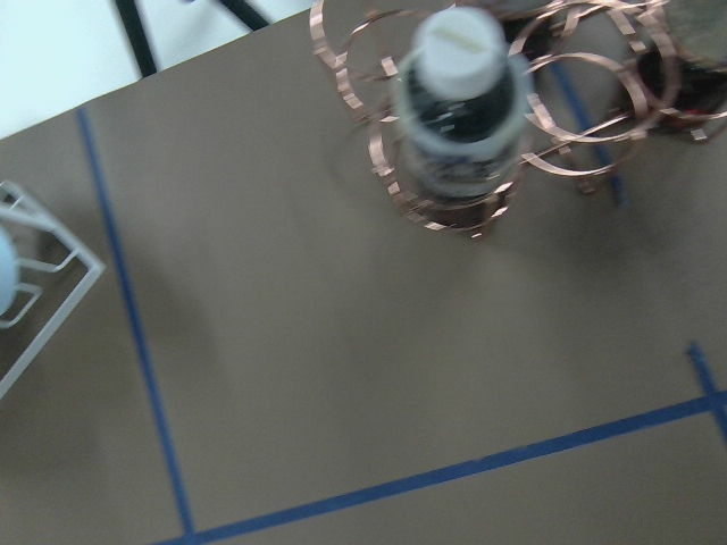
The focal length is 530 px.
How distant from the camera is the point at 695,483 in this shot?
13.84 inches

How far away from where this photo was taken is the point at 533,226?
0.393m

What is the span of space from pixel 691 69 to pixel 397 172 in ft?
0.672

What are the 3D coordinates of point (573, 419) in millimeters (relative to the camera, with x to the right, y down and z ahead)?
(147, 101, 371)

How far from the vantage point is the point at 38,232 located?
467mm

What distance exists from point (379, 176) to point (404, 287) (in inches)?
3.60

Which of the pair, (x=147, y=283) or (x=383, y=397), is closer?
(x=383, y=397)

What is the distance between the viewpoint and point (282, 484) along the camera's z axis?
404 mm

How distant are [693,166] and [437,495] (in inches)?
11.80

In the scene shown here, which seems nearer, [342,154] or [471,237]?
[471,237]

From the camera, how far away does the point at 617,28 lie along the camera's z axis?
40.0 centimetres

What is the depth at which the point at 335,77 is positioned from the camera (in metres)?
0.439

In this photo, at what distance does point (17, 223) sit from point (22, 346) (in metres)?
0.110

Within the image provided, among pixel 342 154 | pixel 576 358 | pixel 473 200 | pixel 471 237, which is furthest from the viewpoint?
pixel 342 154

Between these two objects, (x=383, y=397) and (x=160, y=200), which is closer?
(x=383, y=397)

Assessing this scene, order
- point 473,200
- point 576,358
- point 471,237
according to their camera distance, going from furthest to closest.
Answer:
point 471,237 > point 576,358 > point 473,200

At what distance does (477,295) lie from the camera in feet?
1.293

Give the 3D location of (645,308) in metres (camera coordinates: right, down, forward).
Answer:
(0.198, 0.023, 0.371)

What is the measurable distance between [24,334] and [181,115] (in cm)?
23.5

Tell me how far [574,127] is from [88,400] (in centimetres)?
44.7

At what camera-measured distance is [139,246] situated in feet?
1.484

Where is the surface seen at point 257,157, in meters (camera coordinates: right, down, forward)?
(-0.089, -0.099, 0.442)

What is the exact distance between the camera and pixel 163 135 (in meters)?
0.462
